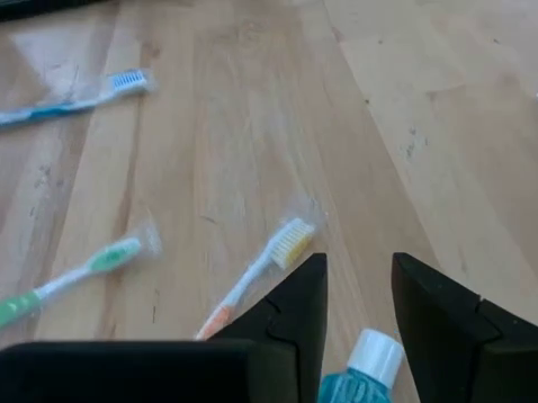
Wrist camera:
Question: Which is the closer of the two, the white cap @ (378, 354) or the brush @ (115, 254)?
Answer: white cap

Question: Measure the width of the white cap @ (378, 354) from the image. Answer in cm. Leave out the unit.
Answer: 2.1

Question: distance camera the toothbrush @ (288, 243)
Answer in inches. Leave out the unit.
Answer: 8.5

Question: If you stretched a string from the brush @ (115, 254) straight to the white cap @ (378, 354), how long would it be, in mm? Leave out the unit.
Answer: 165

